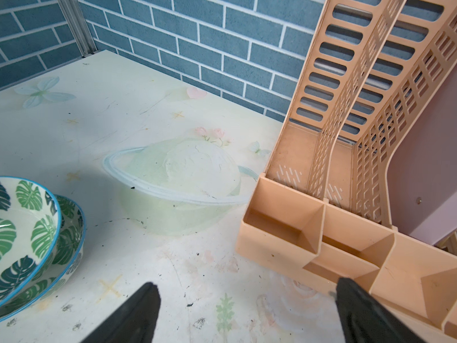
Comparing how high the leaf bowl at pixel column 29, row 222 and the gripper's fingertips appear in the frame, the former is higher.
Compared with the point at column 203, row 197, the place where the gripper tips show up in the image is lower.
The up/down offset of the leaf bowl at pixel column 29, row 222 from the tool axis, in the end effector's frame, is 5.4 cm down.
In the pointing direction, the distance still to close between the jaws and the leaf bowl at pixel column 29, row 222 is 11.3 cm.
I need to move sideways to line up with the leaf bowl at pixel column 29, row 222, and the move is 24.7 cm to the left.
